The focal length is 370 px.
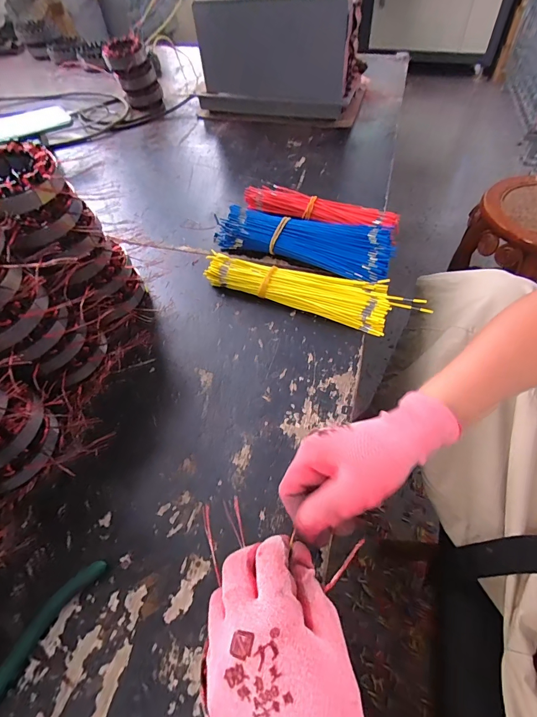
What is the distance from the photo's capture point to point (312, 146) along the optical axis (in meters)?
0.695

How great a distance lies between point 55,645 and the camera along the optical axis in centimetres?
29.3

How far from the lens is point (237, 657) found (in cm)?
20.9

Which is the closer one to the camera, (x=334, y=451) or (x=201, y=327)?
(x=334, y=451)

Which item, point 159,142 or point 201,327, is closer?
point 201,327

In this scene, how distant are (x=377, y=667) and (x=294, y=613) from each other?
2.159 feet

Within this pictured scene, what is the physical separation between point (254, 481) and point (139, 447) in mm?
122

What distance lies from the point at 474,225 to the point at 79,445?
3.093 ft

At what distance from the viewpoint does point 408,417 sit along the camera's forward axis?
0.897 feet

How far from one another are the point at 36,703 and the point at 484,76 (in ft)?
9.645

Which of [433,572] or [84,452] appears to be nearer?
[84,452]

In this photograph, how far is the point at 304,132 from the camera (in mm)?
731

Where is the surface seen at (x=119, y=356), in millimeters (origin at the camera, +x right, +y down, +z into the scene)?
(-174, -4, 440)

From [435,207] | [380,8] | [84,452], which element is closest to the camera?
[84,452]

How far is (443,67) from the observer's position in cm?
203.9

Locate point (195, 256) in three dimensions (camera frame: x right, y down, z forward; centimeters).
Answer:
(-10.4, -15.0, 52.8)

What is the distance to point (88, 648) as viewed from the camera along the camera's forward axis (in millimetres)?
288

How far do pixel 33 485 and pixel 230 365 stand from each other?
0.713 ft

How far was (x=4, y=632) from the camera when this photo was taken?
29.9cm

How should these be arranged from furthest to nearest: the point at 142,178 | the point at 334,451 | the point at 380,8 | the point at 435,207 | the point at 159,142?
the point at 380,8
the point at 435,207
the point at 159,142
the point at 142,178
the point at 334,451

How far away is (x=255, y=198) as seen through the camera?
1.889 feet

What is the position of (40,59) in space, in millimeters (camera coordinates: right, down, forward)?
(-672, -889, 1081)

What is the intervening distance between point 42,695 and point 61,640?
1.17 inches
